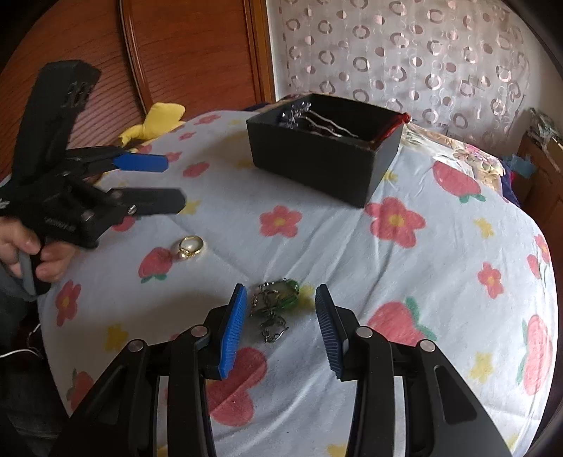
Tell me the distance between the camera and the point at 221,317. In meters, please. 0.089 meters
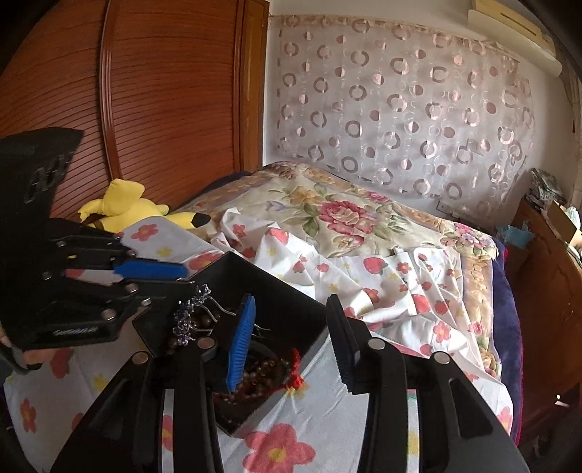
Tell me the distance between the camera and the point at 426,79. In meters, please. 1.062 meters
